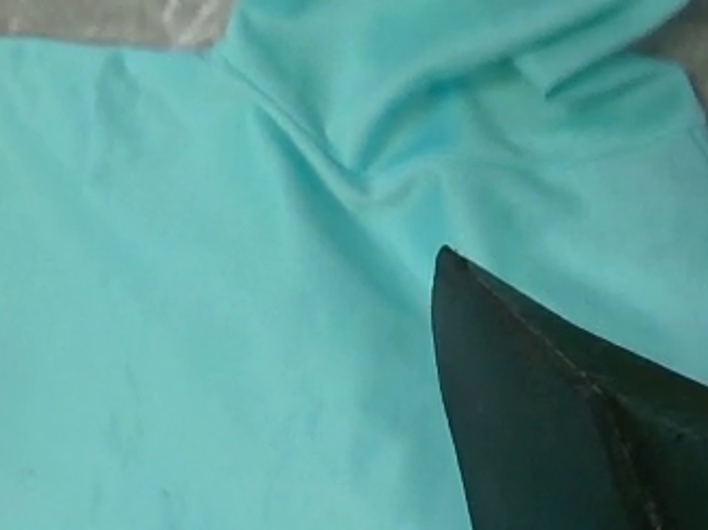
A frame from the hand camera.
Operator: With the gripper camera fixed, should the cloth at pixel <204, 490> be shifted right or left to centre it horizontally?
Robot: right
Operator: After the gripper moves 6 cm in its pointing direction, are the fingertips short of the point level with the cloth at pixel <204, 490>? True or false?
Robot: false
